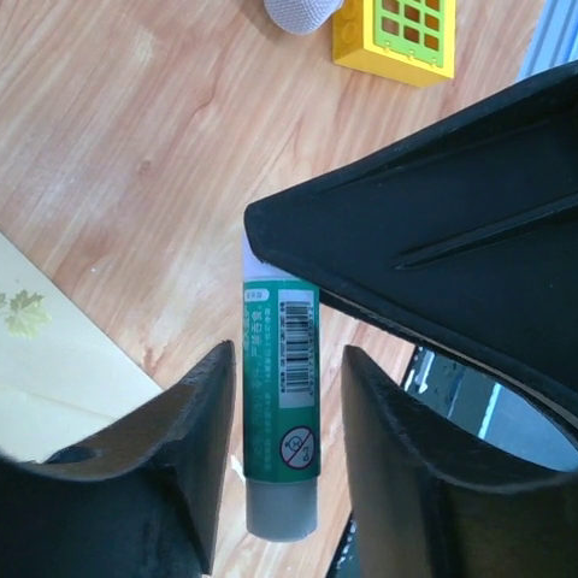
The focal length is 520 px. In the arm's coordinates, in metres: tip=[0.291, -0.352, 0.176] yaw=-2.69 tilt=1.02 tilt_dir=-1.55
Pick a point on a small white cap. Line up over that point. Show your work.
Small white cap: pixel (281, 502)
Where the gripper would land: (117, 321)
Offset right in the picture ~ -0.018 m, after correcting for the viewing angle (in raw pixels, the point is right of the landing spot)
Offset up in the picture ~ -0.032 m
Picture right, in the arm's axes = (cos(yaw), sin(yaw)) = (cos(-2.69), sin(-2.69)) = (-0.900, -0.436)
Picture up, in the arm's axes = (-sin(yaw), cos(yaw)) = (0.436, -0.900)
Move = offset right * picture right + offset up * picture up = -0.018 * (-0.900, -0.436) + (-0.032) * (0.436, -0.900) = (0.002, 0.037) m
Goal = tip + move = (0.291, -0.352) + (0.002, 0.037) = (0.293, -0.315) m
Length of the move = sqrt(0.002**2 + 0.037**2) = 0.037 m
Lined up before moving (within 0.02 m)? 0.037 >= 0.02, so no
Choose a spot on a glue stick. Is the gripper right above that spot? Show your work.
Glue stick: pixel (281, 298)
Where the gripper would land: (117, 321)
Offset right in the picture ~ -0.017 m, after correcting for the viewing angle (in raw pixels, the point is right of the landing spot)
Offset up in the picture ~ 0.016 m
Picture right, in the arm's axes = (cos(yaw), sin(yaw)) = (cos(-2.69), sin(-2.69)) = (-0.900, -0.436)
Picture up, in the arm's axes = (-sin(yaw), cos(yaw)) = (0.436, -0.900)
Move = offset right * picture right + offset up * picture up = -0.017 * (-0.900, -0.436) + 0.016 * (0.436, -0.900) = (0.022, -0.007) m
Goal = tip + move = (0.291, -0.352) + (0.022, -0.007) = (0.313, -0.359) m
Length of the move = sqrt(0.022**2 + (-0.007)**2) = 0.023 m
Lined up (within 0.02 m)? 0.023 >= 0.02, so no
